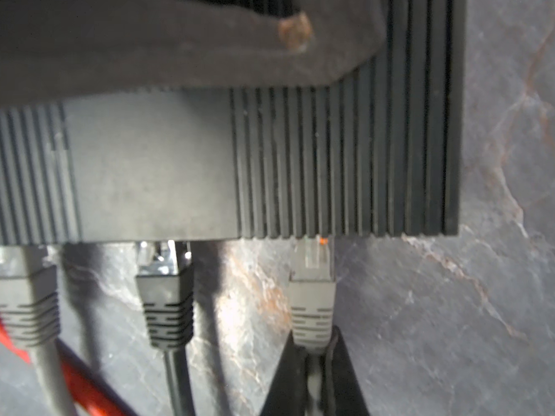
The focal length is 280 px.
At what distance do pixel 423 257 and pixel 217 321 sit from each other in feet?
0.240

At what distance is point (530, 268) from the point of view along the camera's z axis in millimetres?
84

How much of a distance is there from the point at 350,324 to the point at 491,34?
0.315 ft

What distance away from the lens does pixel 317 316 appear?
0.269 feet

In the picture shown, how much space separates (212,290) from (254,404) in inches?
1.69

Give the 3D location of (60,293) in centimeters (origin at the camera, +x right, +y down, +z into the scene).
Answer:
(-7.5, 2.7, 11.0)

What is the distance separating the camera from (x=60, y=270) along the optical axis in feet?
0.356

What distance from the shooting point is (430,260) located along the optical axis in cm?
8.9

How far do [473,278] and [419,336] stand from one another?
0.026 m

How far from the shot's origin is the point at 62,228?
7.8cm

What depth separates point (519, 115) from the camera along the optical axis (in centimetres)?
7.5

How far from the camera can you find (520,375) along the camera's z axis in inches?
3.63

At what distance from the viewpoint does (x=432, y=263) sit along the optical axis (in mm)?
89

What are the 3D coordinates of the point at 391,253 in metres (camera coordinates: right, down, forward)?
(0.038, 0.014, 0.090)

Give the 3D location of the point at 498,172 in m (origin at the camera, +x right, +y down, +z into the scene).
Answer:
(0.070, -0.010, 0.080)

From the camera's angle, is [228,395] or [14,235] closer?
[14,235]

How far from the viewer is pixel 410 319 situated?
9.4 centimetres

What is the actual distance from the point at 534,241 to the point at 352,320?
0.211 feet

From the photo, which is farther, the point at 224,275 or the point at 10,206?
the point at 224,275

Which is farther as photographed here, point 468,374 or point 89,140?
point 468,374

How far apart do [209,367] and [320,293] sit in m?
0.054
